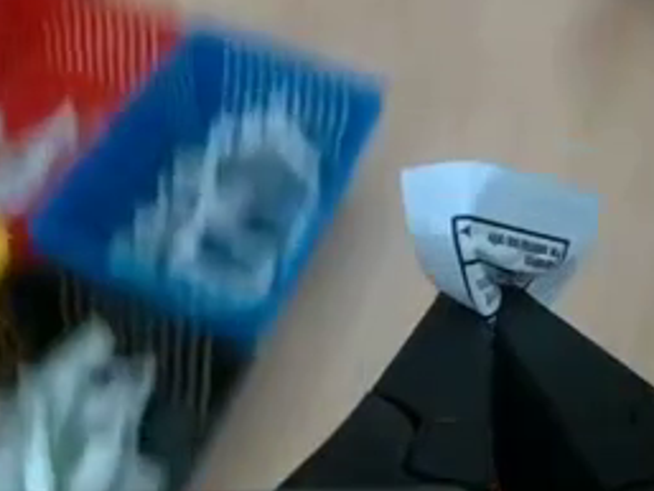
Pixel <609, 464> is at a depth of 6.2 centimeters.
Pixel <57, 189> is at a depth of 37.1 centimeters.
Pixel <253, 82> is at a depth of 44.8 centimeters.
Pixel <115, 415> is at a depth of 34.7 centimeters.
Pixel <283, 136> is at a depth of 40.9 centimeters.
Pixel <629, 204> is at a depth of 46.3 centimeters.
